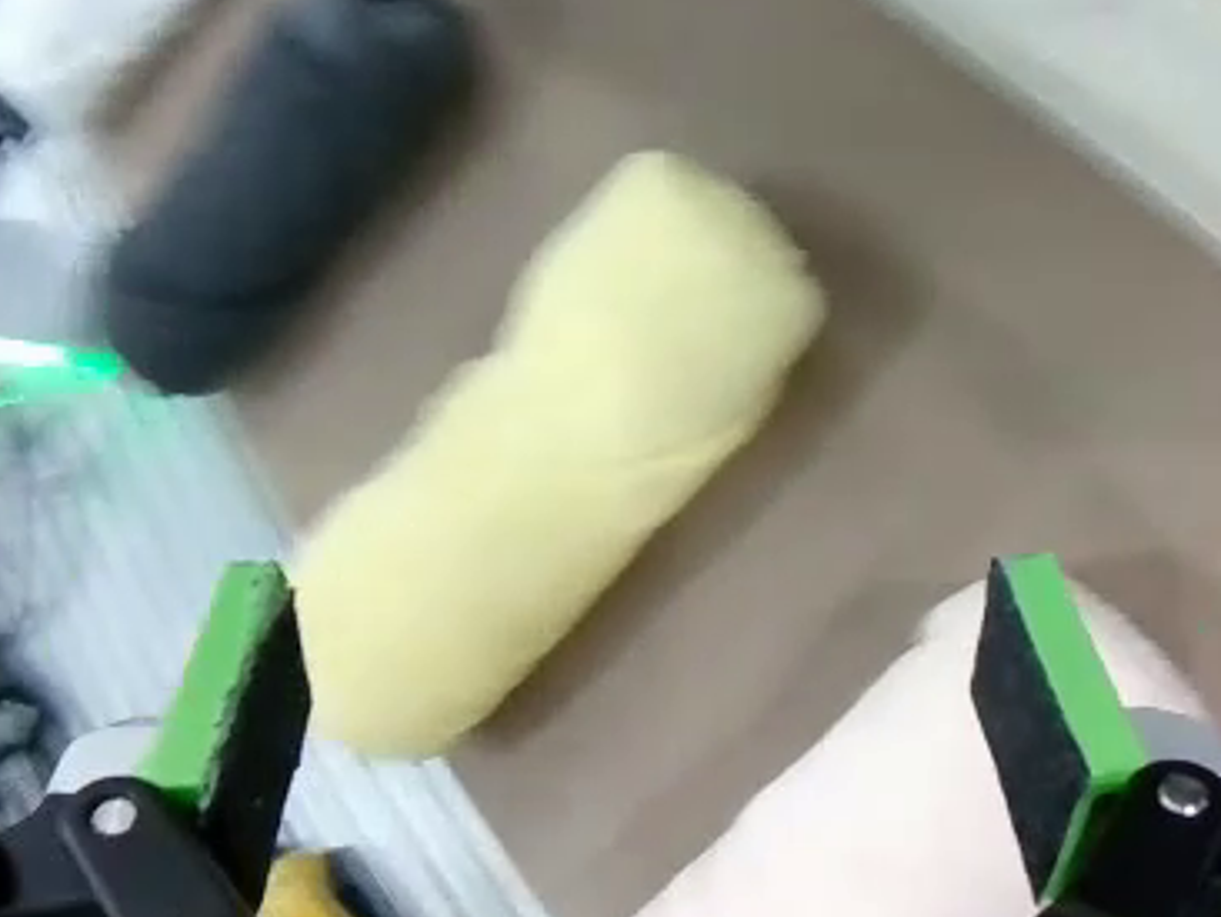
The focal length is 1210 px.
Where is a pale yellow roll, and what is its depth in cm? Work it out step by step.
Position in the image: (658, 318)
Opposite edges: (447, 387), (633, 555)
Span in pixels = sqrt((633 - 447)^2 + (555 - 387)^2) = 251 px
Actual span: about 7.6 cm
Distance from the camera = focal length * actual span / span in pixels = 1210 * 7.6 / 251 = 36.6 cm
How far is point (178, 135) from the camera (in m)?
0.569
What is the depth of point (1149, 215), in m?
0.345
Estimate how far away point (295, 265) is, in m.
0.449
